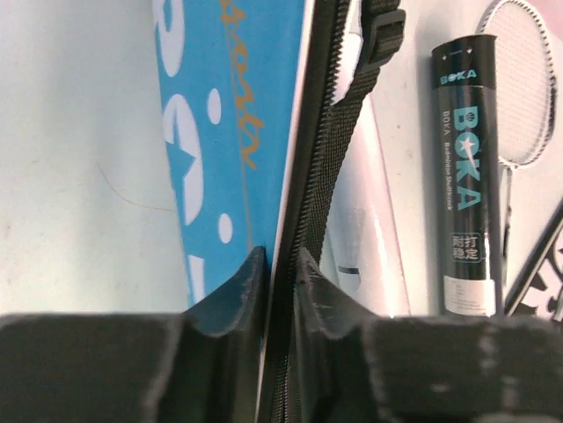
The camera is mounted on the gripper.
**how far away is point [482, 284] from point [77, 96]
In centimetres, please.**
Point [77, 96] and point [482, 284] sit about 44.1cm from each other.

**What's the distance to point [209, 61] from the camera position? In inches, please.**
Point [209, 61] lies at roughly 6.6in from the camera.

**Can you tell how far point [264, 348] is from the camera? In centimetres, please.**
Point [264, 348] is at a depth of 11.8cm.

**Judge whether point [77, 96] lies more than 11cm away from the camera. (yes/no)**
yes

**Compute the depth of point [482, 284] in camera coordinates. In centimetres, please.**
The distance from the camera to point [482, 284] is 39.3cm.

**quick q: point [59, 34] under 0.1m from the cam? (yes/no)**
no

